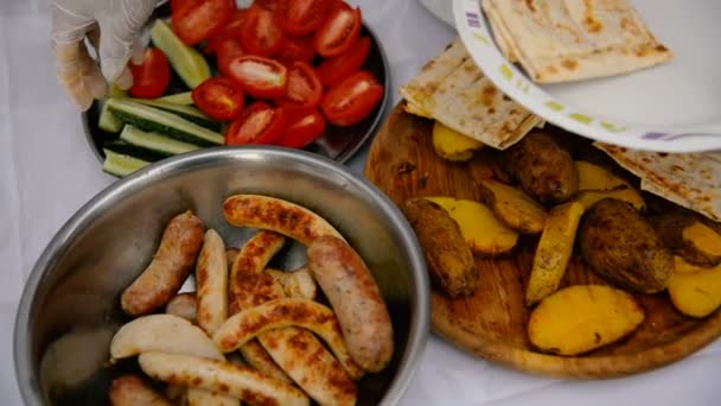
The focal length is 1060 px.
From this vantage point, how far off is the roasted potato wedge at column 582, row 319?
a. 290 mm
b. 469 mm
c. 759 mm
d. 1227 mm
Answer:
c.
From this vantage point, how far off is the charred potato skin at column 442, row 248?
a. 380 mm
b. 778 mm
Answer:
b.
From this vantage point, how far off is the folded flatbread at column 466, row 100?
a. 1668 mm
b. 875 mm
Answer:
b.
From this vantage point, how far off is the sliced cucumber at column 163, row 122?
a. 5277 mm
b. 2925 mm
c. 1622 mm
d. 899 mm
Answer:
d.
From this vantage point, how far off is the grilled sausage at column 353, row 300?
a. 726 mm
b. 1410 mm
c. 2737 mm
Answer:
a.
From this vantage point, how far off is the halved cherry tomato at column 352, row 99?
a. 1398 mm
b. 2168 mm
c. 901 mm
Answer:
c.
